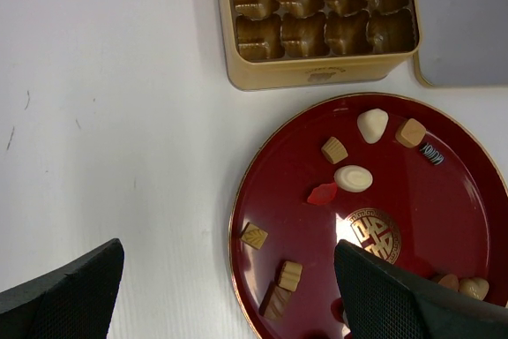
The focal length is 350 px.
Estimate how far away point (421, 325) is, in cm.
8.3
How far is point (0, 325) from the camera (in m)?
0.071
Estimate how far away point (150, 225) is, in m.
0.341
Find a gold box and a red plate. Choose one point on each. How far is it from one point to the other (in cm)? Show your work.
Gold box: at (332, 45), depth: about 35.5 cm
Red plate: at (432, 219), depth: about 37.0 cm
Gap in the image plane: about 21.2 cm
Depth gap = 37.0 - 35.5 = 1.5 cm
Total distance = sqrt(gap in the image plane^2 + depth gap^2) = sqrt(21.2^2 + 1.5^2) = 21.3 cm
